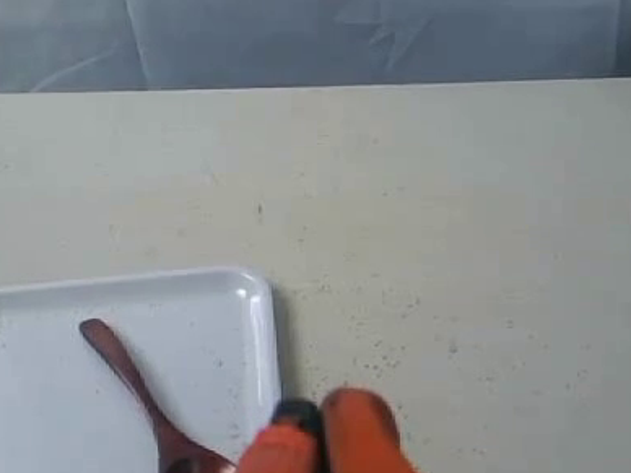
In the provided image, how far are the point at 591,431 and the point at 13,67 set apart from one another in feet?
2.150

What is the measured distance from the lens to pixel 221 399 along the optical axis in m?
0.434

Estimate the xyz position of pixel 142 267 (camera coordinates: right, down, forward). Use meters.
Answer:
(-0.113, 0.020, 0.522)

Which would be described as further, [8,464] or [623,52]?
[623,52]

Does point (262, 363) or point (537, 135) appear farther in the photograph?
point (537, 135)

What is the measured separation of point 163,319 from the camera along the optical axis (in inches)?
18.98

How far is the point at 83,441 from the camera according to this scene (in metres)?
0.416

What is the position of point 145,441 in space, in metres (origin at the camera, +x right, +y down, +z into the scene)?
(-0.088, 0.106, 0.415)

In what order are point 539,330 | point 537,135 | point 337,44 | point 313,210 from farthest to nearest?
point 337,44, point 537,135, point 313,210, point 539,330

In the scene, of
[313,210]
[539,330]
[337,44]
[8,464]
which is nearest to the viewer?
[8,464]

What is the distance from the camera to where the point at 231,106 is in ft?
2.220

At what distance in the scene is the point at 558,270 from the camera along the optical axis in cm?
50.7

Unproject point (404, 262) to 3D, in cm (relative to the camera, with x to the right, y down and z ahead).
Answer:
(5.7, 1.7, 51.7)

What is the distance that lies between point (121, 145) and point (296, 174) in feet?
0.483

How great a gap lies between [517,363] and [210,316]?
181 millimetres

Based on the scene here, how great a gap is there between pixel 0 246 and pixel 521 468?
36.2 centimetres

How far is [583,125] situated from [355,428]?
581 millimetres

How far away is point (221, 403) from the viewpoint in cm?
43.2

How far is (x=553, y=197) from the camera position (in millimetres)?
565

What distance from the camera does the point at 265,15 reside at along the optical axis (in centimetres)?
76.0

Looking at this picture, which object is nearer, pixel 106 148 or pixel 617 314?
pixel 617 314

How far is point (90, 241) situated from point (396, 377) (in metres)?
0.233

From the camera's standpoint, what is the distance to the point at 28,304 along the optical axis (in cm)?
49.2
